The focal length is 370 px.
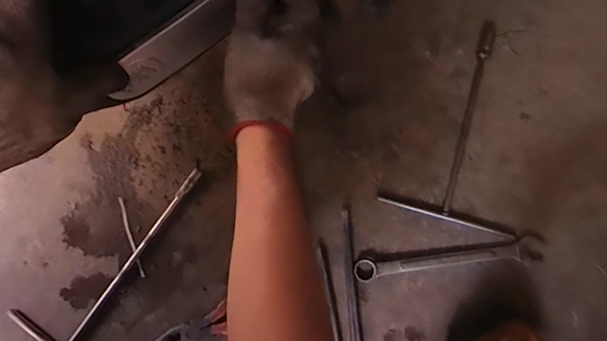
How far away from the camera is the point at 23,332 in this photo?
1.722 ft

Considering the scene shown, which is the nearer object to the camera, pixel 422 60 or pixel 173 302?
pixel 173 302

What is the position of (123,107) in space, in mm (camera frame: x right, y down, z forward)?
(-276, -97, 575)

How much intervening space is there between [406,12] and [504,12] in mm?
153

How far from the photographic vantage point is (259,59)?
27.1 centimetres

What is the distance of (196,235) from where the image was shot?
52.8 centimetres

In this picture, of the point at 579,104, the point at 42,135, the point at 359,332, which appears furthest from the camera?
the point at 579,104

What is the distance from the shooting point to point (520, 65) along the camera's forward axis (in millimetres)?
567

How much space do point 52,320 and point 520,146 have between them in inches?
28.11

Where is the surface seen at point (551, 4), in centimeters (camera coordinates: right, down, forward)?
(39.6, -26.6, 57.5)

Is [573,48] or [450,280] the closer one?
[450,280]

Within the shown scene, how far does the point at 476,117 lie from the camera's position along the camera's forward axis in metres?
0.553

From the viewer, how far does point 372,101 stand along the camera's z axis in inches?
22.07

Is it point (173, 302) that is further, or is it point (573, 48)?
point (573, 48)

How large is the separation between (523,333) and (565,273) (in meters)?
0.139

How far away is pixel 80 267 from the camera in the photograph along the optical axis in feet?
1.762

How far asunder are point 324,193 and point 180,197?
0.207 m

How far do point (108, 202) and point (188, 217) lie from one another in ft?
0.409

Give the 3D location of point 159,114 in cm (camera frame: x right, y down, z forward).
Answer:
(-22.0, -8.6, 57.2)

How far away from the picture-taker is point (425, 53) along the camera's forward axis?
1.886 ft

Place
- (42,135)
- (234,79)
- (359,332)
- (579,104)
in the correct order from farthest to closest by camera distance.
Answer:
(579,104) → (359,332) → (234,79) → (42,135)

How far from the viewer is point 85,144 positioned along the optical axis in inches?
22.41

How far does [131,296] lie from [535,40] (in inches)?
28.20
